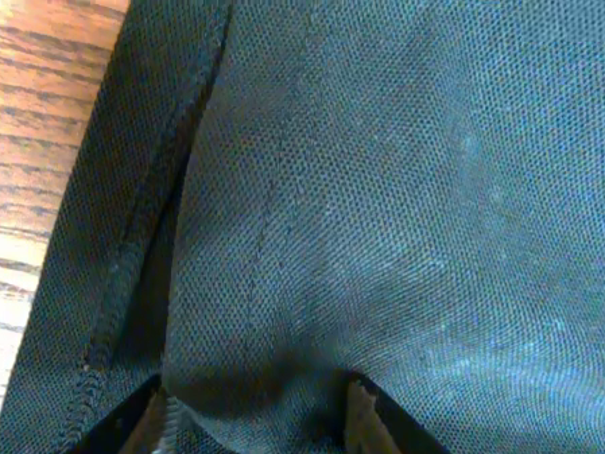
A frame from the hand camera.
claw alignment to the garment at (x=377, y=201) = 2.3 cm to the right, 4.2 cm up
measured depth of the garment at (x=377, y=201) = 8.6 cm
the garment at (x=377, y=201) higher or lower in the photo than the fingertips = higher
